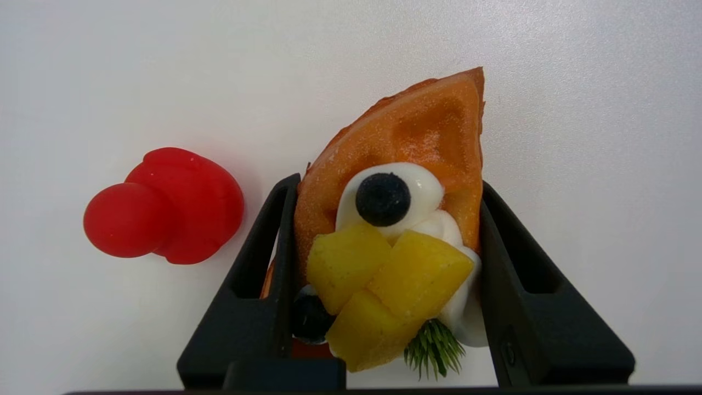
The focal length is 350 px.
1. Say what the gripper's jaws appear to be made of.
Black plastic, it seems.
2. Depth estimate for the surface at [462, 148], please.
The depth is 10.2 centimetres.
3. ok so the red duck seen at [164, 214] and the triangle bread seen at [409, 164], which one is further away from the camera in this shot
The red duck is deeper.
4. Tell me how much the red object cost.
Can't tell from the photo.
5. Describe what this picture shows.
Black gripper jaws are around a toy waffle wedge topped with white cream, dark berries and yellow chunks, with a small red figure to the left on a white surface.
